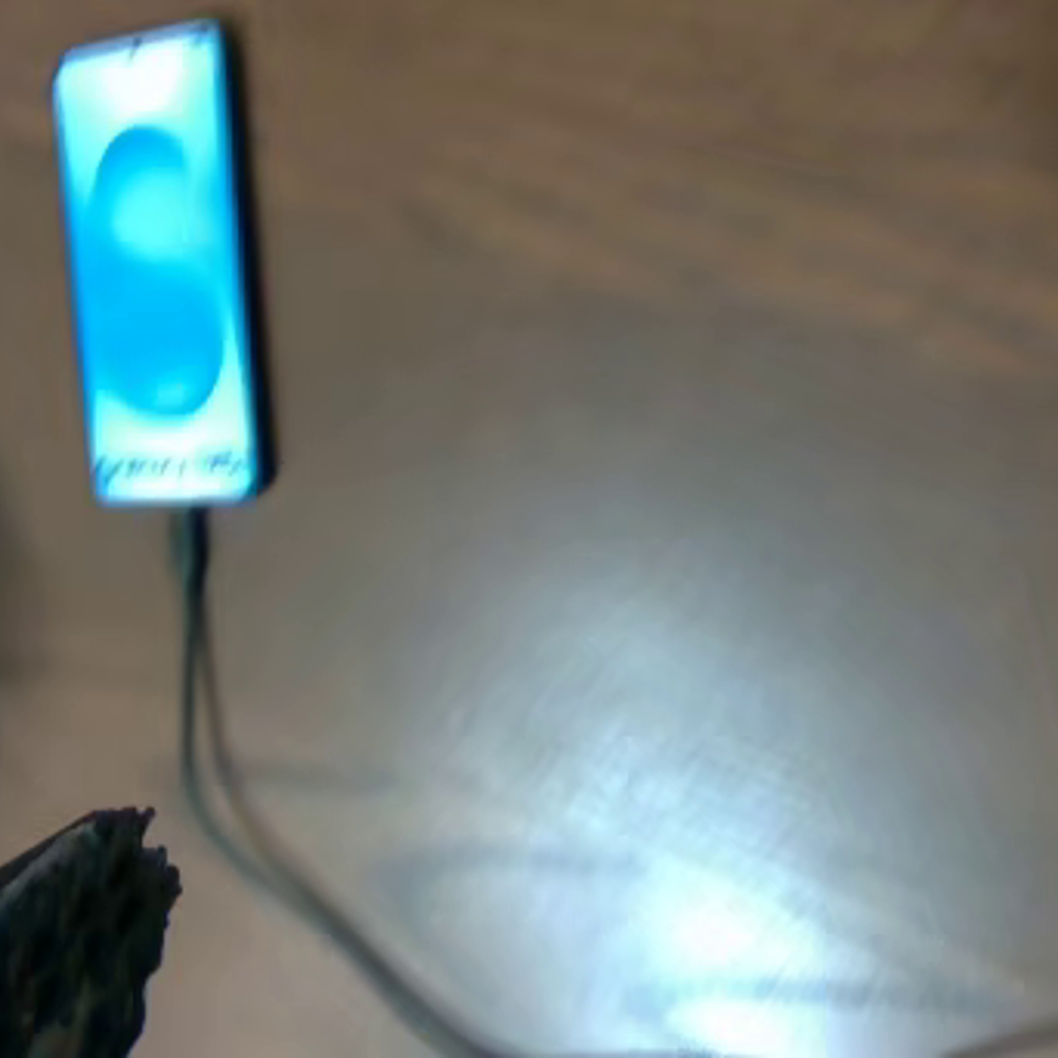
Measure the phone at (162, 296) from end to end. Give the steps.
Physical span ≈ 15.9 cm
Edge pixels: (137, 36), (182, 505)
Span in pixels = √((182 − 137)² + (505 − 36)²) = 471 px
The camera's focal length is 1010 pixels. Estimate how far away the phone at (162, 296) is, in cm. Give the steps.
Depth = focal length × physical span ÷ span in pixels = 1010 × 15.9 ÷ 471 = 34.1 cm
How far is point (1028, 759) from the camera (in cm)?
27.9
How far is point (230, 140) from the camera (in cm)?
33.0
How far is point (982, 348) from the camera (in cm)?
27.1
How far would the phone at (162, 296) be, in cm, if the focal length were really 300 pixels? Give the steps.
Depth = focal length × physical span ÷ span in pixels = 300 × 15.9 ÷ 471 = 10.1 cm
